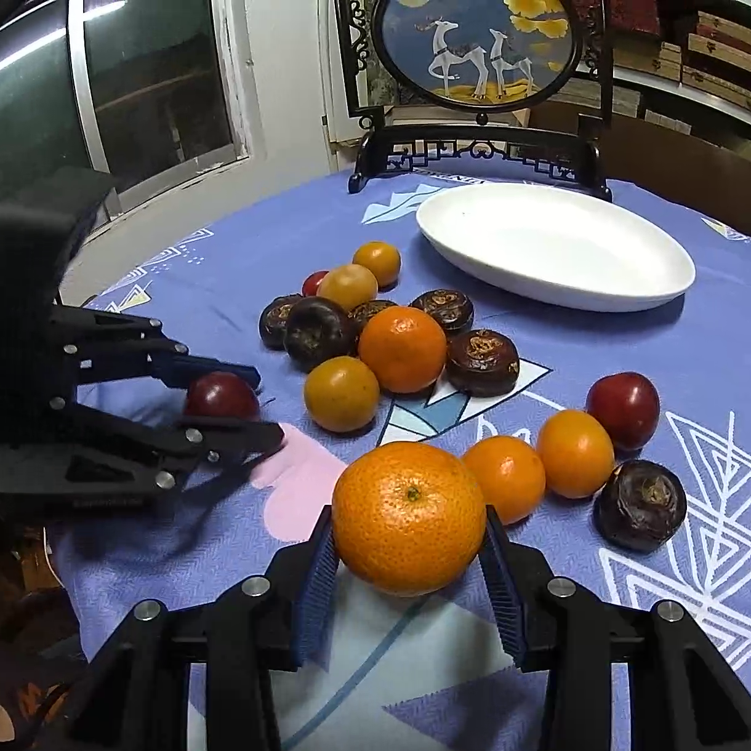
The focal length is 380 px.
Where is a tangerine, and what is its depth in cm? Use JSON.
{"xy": [409, 512], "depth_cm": 9.4}
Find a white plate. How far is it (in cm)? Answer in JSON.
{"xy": [532, 240], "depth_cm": 32.0}
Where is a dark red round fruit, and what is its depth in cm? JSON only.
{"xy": [625, 404], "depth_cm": 15.2}
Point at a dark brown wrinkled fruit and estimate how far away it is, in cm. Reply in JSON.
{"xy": [639, 510], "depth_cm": 12.9}
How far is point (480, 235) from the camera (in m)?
0.326
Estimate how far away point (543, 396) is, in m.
0.199
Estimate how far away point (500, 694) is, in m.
0.105
